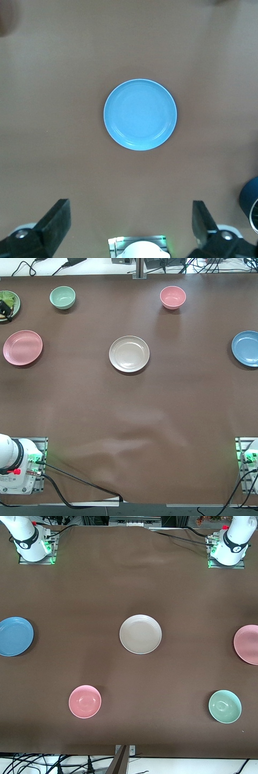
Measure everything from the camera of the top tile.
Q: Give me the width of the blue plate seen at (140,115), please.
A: Around 20.3 cm
